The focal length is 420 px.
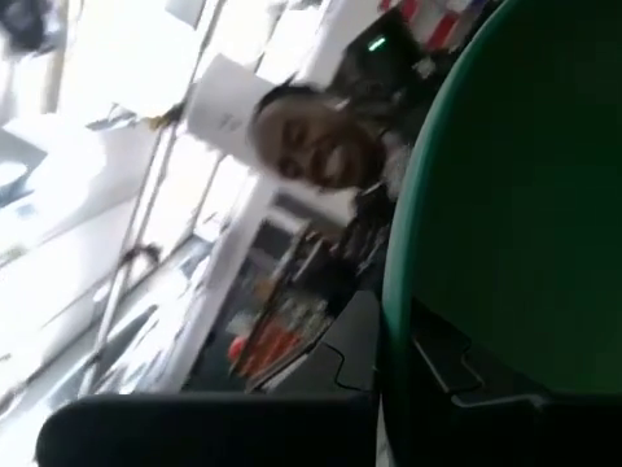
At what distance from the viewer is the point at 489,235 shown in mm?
129

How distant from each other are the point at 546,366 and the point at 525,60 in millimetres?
102

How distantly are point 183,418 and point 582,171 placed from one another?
15.6 centimetres

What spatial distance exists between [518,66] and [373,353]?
0.107 metres

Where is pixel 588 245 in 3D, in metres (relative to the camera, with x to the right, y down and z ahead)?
(0.101, 0.004, 0.143)

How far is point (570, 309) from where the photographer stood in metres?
0.140

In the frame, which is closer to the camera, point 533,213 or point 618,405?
point 618,405

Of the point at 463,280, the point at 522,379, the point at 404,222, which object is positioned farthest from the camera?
the point at 463,280

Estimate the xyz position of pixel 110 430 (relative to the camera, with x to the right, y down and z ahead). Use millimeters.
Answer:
(-16, 16, 36)

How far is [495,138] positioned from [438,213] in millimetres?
32

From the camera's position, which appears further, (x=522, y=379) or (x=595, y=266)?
(x=595, y=266)

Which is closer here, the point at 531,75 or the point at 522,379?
the point at 522,379

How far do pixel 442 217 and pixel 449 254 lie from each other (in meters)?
0.012

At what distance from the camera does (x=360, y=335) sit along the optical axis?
0.252ft

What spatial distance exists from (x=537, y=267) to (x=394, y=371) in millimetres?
85

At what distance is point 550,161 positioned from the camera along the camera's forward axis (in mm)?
137

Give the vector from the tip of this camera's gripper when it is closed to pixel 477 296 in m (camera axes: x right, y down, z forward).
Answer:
(0.032, 0.000, 0.019)

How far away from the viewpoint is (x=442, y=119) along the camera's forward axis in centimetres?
9.4

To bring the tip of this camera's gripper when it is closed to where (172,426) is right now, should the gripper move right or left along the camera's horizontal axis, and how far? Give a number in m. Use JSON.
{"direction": "left", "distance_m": 0.032}

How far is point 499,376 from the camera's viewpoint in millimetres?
60

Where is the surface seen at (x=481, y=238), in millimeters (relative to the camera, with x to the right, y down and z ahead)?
(54, 1, 128)

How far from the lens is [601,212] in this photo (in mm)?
144

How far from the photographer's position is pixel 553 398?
3.4cm

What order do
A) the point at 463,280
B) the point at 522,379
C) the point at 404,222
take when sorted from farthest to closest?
the point at 463,280 → the point at 404,222 → the point at 522,379

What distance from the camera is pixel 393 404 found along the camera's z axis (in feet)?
0.257

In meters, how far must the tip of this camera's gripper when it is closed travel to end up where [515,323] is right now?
0.055

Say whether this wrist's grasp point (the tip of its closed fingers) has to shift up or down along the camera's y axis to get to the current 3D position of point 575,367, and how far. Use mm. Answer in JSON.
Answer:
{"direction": "down", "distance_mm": 27}
